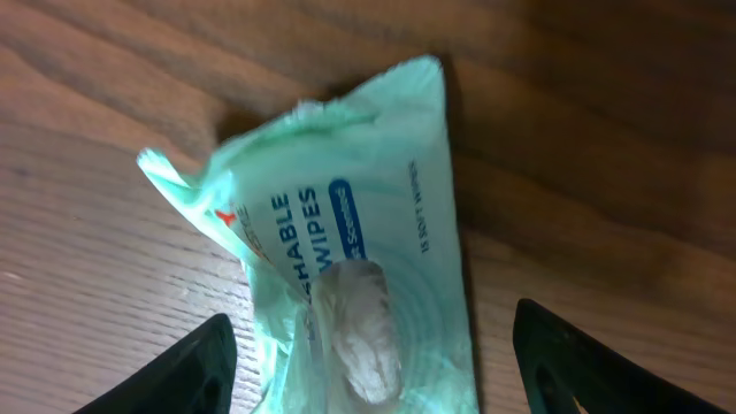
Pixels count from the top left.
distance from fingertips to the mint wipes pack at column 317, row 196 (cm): 3.9
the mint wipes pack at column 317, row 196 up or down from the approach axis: up
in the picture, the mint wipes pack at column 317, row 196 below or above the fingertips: above
